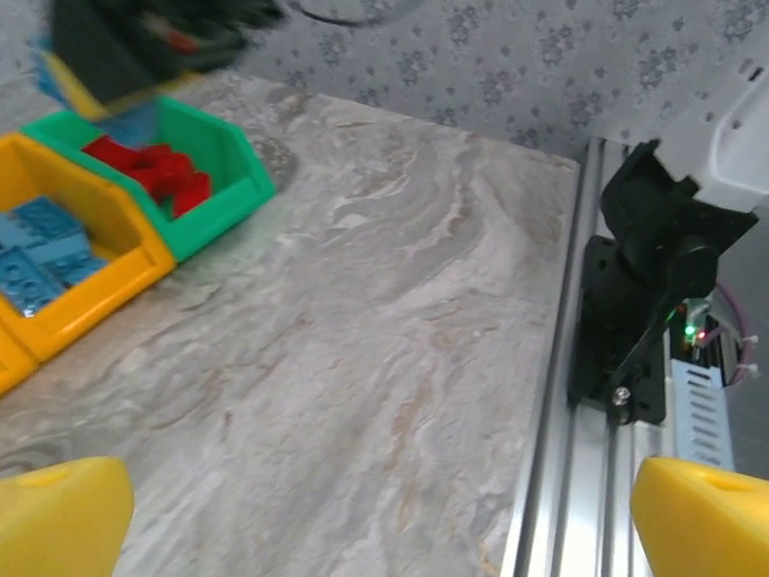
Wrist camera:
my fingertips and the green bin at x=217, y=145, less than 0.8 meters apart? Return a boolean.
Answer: true
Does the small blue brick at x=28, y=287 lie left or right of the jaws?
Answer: From what I can see, left.
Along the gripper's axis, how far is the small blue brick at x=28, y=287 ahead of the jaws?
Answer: The small blue brick at x=28, y=287: 0.259 meters.
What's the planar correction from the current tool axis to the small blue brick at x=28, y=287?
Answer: Move 0.255 meters left and 0.078 meters down.
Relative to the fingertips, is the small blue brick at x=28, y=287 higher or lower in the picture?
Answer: The small blue brick at x=28, y=287 is higher in the picture.
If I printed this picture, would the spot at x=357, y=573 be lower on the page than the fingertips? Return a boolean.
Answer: True.
